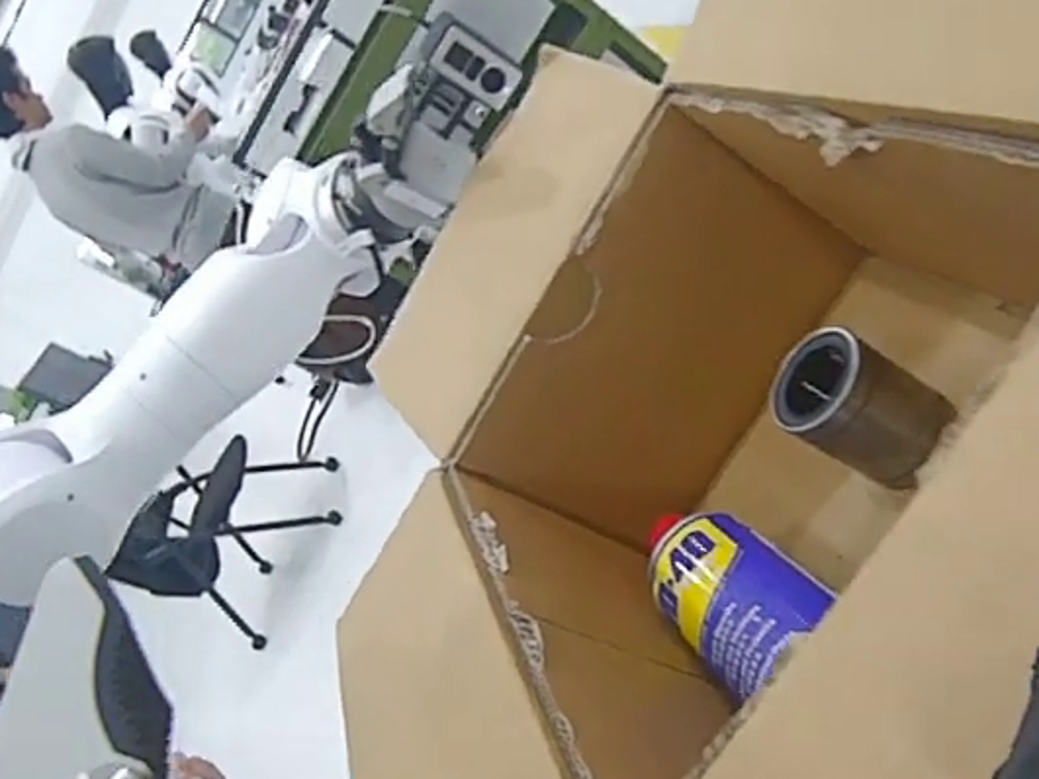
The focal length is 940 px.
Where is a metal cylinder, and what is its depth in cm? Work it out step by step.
Position in the image: (844, 398)
Endpoints: (830, 455), (887, 359)
Span in the image = √((887 - 830)² + (455 - 359)²) = 112 px
True span ≈ 4.8 cm
Depth = focal length × true span / span in the image = 940 × 4.8 / 112 = 40.3 cm
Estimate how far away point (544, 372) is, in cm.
51.0
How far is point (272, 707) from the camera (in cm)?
299.6
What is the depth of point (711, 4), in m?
0.444
